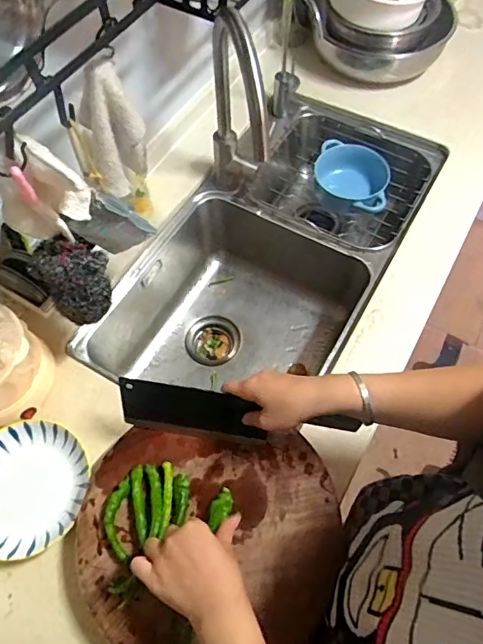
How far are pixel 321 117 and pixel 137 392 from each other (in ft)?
2.43

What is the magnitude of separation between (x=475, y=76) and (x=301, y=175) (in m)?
0.64

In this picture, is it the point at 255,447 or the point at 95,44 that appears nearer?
the point at 95,44

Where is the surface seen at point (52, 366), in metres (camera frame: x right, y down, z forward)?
(-0.280, 0.066, 0.711)

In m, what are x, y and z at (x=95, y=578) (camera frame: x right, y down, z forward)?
(-0.172, 0.301, 0.564)

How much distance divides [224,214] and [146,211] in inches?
7.14

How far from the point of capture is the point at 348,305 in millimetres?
941

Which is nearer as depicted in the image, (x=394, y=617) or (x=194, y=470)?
(x=394, y=617)

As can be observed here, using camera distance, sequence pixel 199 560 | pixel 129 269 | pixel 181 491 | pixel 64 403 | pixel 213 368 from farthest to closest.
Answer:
pixel 213 368, pixel 129 269, pixel 64 403, pixel 181 491, pixel 199 560

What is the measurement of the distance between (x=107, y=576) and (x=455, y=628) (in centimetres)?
40.3

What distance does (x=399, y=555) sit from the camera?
0.42m

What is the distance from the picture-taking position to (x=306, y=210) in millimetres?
1048

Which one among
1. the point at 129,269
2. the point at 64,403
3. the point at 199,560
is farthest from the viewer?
the point at 129,269

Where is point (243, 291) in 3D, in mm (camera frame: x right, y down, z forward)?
(5, -67, 1038)

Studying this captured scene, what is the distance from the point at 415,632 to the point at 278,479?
0.28 meters

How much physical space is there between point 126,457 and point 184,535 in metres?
0.18

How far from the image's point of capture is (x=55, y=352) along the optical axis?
76.8cm

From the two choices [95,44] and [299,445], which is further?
[299,445]

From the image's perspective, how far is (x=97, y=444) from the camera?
2.197ft

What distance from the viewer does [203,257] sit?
1.04 m

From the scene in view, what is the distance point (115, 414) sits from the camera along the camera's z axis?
2.281 feet

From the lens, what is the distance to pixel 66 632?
58.0cm

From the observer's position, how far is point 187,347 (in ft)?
3.24
